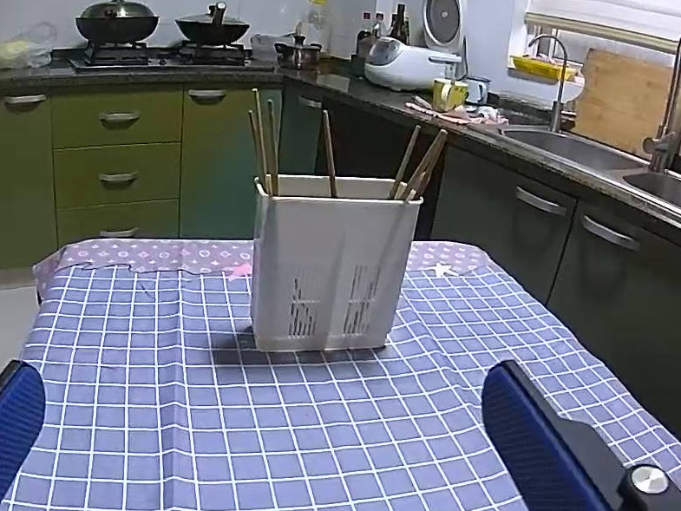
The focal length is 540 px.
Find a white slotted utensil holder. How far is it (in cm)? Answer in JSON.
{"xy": [333, 260], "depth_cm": 46.8}
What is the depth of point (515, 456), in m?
0.091
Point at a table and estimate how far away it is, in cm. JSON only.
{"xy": [266, 484], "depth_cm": 34.9}
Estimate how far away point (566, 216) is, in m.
0.965
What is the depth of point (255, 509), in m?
0.326
